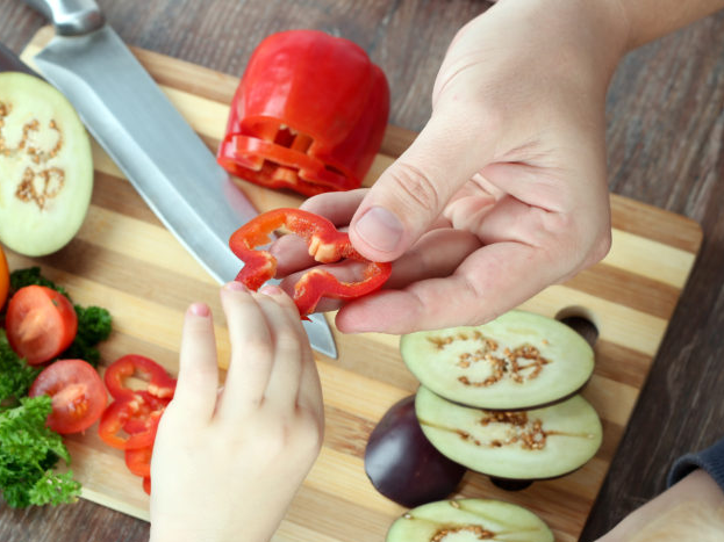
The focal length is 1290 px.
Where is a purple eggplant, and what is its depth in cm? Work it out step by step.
Pixel: (408, 460)
Opposite edges: (380, 420), (436, 499)
Size in pixels = √((436 - 380)² + (499 - 420)²) = 97 px
Physical size ≈ 5.2 cm
Depth = focal length · physical size / size in pixels = 1290 · 5.2 / 97 = 69.2 cm
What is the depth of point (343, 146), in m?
0.754
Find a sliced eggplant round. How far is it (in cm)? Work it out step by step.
Pixel: (501, 361)
Opposite edges: (403, 359), (594, 361)
Size in pixels = √((594 - 403)² + (361 - 359)²) = 191 px
Physical size ≈ 10.2 cm
Depth = focal length · physical size / size in pixels = 1290 · 10.2 / 191 = 68.9 cm
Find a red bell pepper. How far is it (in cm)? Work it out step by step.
Pixel: (306, 114)
Opposite edges: (244, 178), (365, 52)
Size in pixels = √((365 - 244)² + (178 - 52)²) = 175 px
Physical size ≈ 10.2 cm
Depth = focal length · physical size / size in pixels = 1290 · 10.2 / 175 = 75.2 cm
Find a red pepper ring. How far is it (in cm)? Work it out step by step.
Pixel: (316, 247)
Opposite edges: (231, 236), (387, 280)
Size in pixels = √((387 - 231)² + (280 - 236)²) = 162 px
Physical size ≈ 7.7 cm
Depth = focal length · physical size / size in pixels = 1290 · 7.7 / 162 = 61.3 cm
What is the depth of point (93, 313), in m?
0.722
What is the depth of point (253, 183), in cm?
77.9
